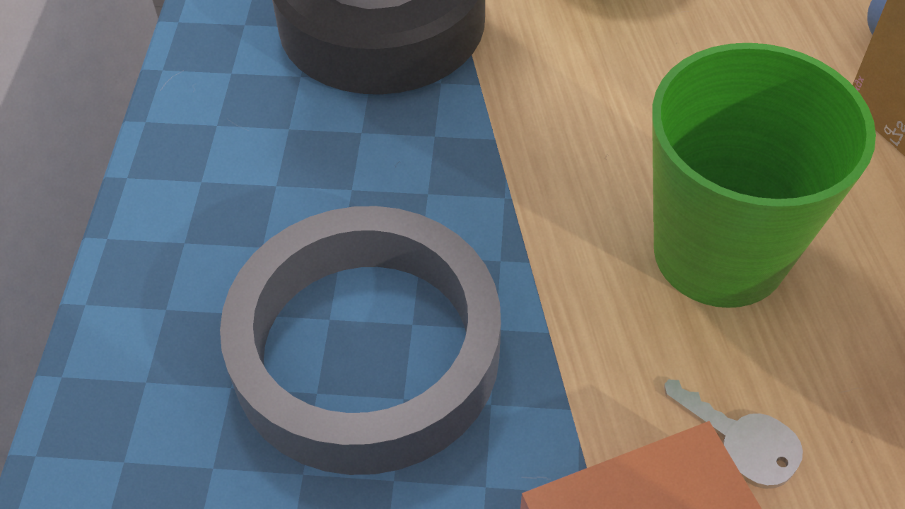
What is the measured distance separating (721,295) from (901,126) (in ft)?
0.385

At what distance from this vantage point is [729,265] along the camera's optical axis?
37.9 centimetres

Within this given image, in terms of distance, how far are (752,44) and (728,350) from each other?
0.111 meters

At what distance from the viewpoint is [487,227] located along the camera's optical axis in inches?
17.05

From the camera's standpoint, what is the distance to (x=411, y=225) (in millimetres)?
404

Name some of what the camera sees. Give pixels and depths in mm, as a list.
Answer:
- cup [754, 150]: 412 mm
- key [746, 439]: 374 mm

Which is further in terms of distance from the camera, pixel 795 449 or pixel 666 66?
pixel 666 66

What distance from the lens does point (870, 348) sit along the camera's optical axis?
398mm

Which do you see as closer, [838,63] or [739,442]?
[739,442]

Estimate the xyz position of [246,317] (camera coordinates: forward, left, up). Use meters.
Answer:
(0.381, 0.073, -0.022)

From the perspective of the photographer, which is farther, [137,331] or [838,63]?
[838,63]

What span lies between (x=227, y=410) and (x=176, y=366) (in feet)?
0.091

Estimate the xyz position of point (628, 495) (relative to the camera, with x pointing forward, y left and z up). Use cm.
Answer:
(34.0, -5.6, -7.6)

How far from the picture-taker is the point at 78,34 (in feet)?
2.099

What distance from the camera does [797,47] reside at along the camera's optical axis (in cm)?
48.9

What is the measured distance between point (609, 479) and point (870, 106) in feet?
0.708

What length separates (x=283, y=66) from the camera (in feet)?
1.600

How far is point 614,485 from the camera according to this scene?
342 mm
